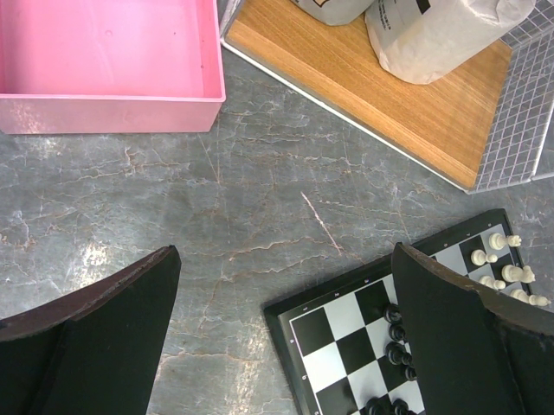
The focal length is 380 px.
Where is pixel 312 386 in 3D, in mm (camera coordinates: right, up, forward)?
(30, -148, 306)

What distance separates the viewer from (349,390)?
1.033 ft

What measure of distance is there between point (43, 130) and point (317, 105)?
227 mm

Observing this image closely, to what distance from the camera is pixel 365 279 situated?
13.13 inches

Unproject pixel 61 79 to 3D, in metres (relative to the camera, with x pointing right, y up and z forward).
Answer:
(-0.163, 0.098, 0.288)

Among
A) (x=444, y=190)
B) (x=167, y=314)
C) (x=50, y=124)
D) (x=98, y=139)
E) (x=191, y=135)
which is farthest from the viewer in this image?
(x=444, y=190)

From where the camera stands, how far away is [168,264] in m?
0.14

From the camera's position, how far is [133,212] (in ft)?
0.97

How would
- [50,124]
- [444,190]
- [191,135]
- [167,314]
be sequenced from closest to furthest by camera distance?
[167,314] < [50,124] < [191,135] < [444,190]

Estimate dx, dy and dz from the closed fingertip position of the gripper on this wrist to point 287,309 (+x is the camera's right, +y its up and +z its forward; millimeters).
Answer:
(6, -65, 160)

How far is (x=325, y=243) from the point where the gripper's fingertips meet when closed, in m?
0.20

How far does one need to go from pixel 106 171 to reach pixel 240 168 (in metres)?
0.11

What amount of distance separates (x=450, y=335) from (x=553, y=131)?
0.49 metres

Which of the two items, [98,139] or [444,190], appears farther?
[444,190]

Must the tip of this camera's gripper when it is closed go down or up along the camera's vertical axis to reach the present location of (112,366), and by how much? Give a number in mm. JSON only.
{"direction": "down", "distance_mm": 20}

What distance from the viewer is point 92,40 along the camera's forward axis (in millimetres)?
298

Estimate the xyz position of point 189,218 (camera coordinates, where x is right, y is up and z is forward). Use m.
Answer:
(-0.071, -0.009, 0.307)

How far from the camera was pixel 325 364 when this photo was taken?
31.1cm

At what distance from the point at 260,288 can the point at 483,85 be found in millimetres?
335

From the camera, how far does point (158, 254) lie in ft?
0.43

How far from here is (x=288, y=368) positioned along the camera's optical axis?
0.31 m

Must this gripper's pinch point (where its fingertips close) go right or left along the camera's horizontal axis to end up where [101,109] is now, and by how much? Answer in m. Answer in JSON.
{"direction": "left", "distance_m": 0.118}

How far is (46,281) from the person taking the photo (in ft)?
0.89

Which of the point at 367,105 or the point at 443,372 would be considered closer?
the point at 443,372

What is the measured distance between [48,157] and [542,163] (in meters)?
0.52

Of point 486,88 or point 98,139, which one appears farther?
point 486,88

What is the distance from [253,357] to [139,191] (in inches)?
6.45
